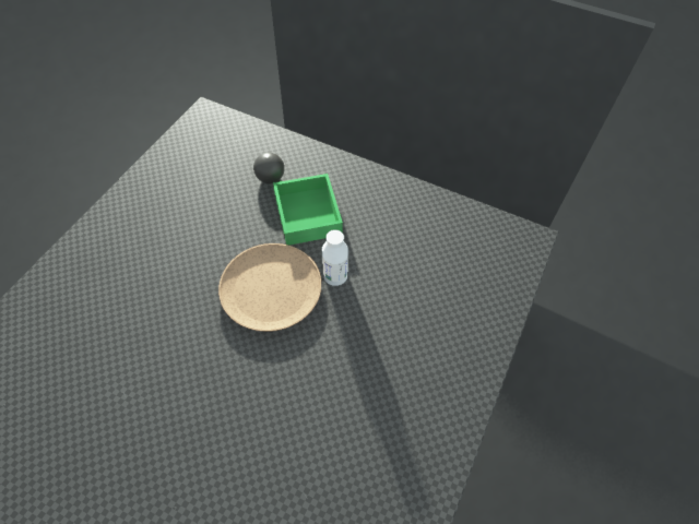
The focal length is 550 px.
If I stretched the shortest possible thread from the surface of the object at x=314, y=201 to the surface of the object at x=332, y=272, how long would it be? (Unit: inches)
3
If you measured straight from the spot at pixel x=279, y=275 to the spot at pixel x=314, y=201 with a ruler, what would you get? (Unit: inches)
8
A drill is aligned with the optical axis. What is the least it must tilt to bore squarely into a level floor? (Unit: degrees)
34
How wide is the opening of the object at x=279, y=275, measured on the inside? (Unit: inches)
7
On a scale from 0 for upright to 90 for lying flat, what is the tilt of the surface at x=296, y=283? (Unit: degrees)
90
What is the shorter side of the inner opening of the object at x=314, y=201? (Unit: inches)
4
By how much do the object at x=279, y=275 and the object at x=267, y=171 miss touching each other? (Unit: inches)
6
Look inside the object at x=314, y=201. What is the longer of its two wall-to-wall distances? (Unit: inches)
5
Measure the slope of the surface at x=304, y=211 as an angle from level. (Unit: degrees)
0
